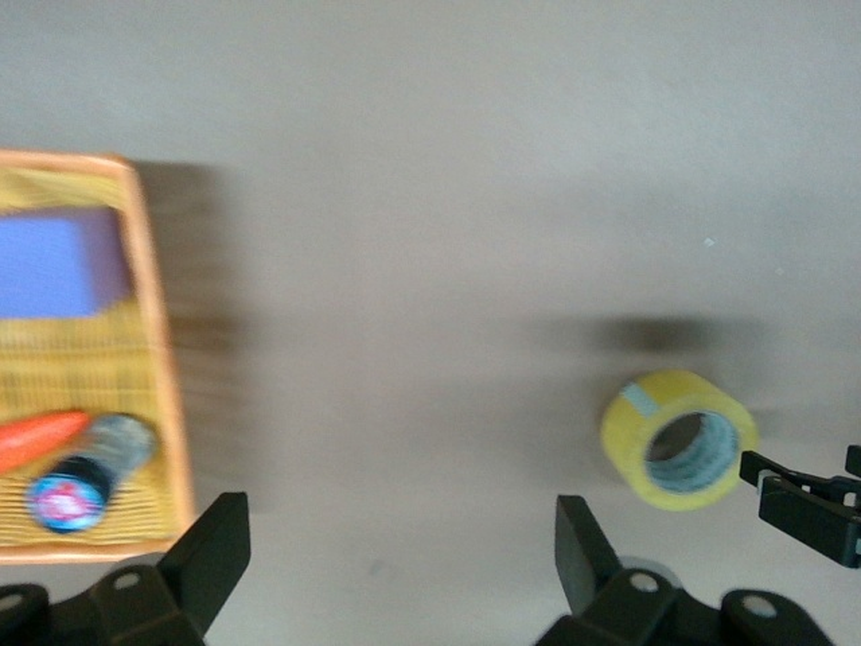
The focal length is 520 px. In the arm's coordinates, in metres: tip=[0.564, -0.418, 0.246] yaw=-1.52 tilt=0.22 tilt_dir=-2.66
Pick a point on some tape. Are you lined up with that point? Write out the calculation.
Tape: at (665, 409)
Where the gripper would land: (390, 316)
Error right in the image ≈ 0.208 m
Error up in the image ≈ -0.072 m
Image right, in the arm's axes = (cos(yaw), sin(yaw)) = (cos(-1.52), sin(-1.52)) = (0.051, -0.999)
Image up, in the arm's axes = (-sin(yaw), cos(yaw)) = (0.999, 0.051)
Move = error right * image right + error up * image up = 0.208 * (0.051, -0.999) + (-0.072) * (0.999, 0.051) = (-0.061, -0.211) m
Goal = tip + move = (0.564, -0.418) + (-0.061, -0.211) = (0.503, -0.629) m
Distance to move = sqrt((-0.061)^2 + (-0.211)^2) = 0.220 m
Lined up (within 0.02 m)? 0.220 >= 0.02, so no
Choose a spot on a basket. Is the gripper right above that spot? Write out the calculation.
Basket: at (105, 362)
Where the gripper would land: (390, 316)
Error right in the image ≈ -0.215 m
Error up in the image ≈ -0.024 m
Image right, in the arm's axes = (cos(yaw), sin(yaw)) = (cos(-1.52), sin(-1.52)) = (0.051, -0.999)
Image up, in the arm's axes = (-sin(yaw), cos(yaw)) = (0.999, 0.051)
Move = error right * image right + error up * image up = -0.215 * (0.051, -0.999) + (-0.024) * (0.999, 0.051) = (-0.035, 0.214) m
Goal = tip + move = (0.564, -0.418) + (-0.035, 0.214) = (0.529, -0.204) m
Distance to move = sqrt((-0.035)^2 + 0.214^2) = 0.217 m
Lined up (within 0.02 m)? 0.217 >= 0.02, so no
